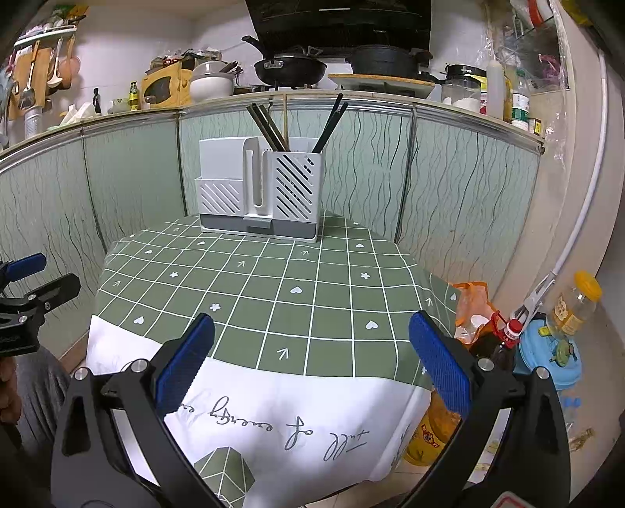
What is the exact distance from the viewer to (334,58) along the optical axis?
974 millimetres

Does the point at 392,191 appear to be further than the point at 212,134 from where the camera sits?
No

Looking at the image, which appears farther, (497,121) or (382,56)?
(382,56)

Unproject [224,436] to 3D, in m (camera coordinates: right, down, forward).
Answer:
(-0.069, 0.151, 0.141)

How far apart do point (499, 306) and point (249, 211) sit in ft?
2.78

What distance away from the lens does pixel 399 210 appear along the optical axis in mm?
693

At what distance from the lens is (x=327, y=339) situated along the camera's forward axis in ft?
0.82

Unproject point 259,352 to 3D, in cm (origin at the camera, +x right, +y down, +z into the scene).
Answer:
(-5.3, 10.7, 23.2)

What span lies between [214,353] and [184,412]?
0.08 metres

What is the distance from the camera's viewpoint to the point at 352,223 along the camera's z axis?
528 millimetres

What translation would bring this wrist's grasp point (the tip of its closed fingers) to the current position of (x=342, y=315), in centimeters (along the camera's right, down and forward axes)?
(3.8, 4.3, 15.4)

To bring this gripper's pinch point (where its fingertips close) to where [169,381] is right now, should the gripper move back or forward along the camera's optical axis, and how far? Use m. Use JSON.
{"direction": "back", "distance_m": 0.066}

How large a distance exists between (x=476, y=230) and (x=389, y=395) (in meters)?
0.64

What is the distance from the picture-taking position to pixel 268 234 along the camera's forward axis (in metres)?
0.44

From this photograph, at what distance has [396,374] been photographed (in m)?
0.21

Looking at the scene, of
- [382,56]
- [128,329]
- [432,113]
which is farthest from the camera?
[382,56]

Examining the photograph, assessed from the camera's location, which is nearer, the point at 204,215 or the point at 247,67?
the point at 204,215

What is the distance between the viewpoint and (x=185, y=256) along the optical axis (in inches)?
14.72

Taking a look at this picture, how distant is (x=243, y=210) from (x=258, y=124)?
160 mm

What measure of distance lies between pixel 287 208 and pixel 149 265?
26.5 cm

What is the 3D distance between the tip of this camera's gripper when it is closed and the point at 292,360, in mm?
124

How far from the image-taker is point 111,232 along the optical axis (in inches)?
25.09

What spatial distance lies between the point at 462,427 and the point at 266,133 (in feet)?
1.30

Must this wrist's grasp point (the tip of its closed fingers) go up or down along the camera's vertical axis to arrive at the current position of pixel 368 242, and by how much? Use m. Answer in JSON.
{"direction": "up", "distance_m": 0.050}

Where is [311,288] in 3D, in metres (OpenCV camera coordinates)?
(0.002, 0.053, 0.324)

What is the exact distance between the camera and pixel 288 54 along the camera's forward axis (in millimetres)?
729

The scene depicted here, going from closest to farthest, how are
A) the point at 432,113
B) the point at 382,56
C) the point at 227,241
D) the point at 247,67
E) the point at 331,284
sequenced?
the point at 331,284 < the point at 227,241 < the point at 432,113 < the point at 382,56 < the point at 247,67
